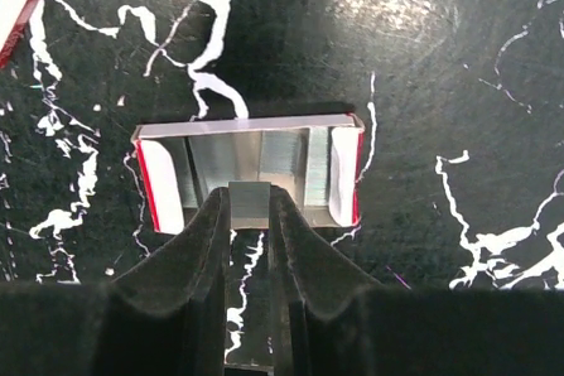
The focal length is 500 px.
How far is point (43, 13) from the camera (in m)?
0.14
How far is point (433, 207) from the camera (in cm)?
17.5
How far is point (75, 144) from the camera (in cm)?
16.5
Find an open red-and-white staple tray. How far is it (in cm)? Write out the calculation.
Pixel: (249, 176)
Opposite edges: (142, 176), (356, 166)
Size in the image = √((356 - 142)² + (176 - 166)²) = 214 px
True size ≈ 6.8 cm
Depth = focal length · true size / size in the image = 500 · 6.8 / 214 = 15.9 cm
